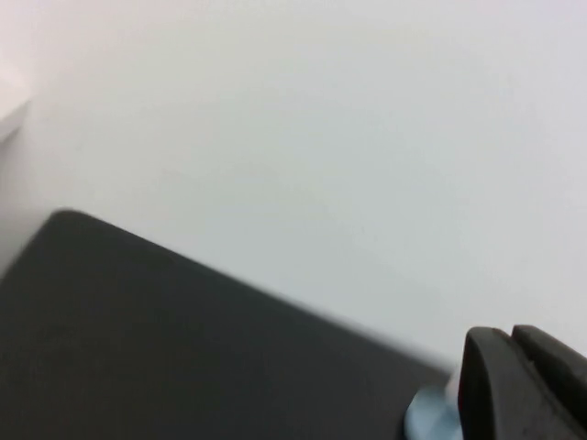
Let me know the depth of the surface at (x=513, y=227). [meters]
Depth: 0.714m.
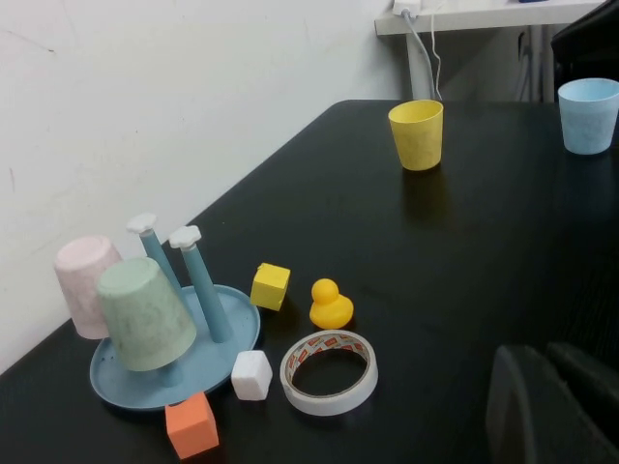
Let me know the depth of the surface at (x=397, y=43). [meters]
Depth: 1.447m.
